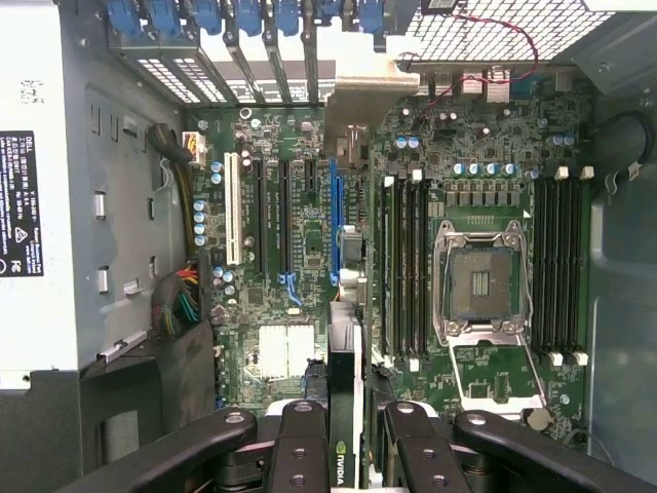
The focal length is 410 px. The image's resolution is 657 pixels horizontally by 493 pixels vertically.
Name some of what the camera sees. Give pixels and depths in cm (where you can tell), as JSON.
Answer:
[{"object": "silver end bracket", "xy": [362, 99]}, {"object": "green motherboard", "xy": [309, 339], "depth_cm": 32.7}, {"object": "square metal chip socket", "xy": [481, 279], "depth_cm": 32.7}, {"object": "gpu", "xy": [345, 371], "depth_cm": 13.0}]

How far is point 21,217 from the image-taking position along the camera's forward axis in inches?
6.98

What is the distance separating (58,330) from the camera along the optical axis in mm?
181

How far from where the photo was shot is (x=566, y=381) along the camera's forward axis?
1.098 ft

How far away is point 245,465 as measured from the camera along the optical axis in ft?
0.306

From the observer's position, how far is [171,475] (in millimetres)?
79

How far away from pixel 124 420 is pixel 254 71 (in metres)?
0.211

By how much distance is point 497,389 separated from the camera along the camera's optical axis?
0.334 metres

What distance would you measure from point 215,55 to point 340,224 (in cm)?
15.0

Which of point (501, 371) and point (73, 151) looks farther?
point (501, 371)

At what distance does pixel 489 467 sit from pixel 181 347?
200 mm

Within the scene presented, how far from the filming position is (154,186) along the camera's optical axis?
0.885ft

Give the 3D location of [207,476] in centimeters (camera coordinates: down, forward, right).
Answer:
(5.1, 9.1, -2.7)

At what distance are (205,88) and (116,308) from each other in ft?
0.515

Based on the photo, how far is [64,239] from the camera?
0.588 ft

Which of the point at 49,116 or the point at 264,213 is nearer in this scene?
the point at 49,116

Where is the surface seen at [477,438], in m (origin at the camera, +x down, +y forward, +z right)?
(0.043, 0.093, 0.035)

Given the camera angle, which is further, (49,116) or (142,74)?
(142,74)
